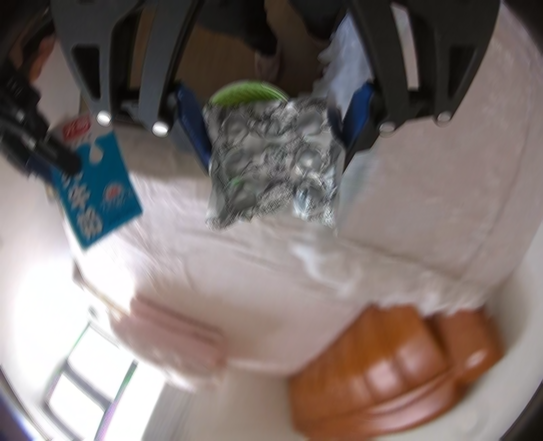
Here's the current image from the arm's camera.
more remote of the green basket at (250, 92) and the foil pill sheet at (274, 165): green basket
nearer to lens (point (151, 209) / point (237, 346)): point (151, 209)
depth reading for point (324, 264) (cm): 29.4
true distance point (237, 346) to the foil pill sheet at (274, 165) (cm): 131.6
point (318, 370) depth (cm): 94.4
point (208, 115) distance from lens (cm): 10.1
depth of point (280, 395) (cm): 119.7
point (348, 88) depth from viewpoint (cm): 27.5
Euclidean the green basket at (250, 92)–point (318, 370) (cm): 132.9
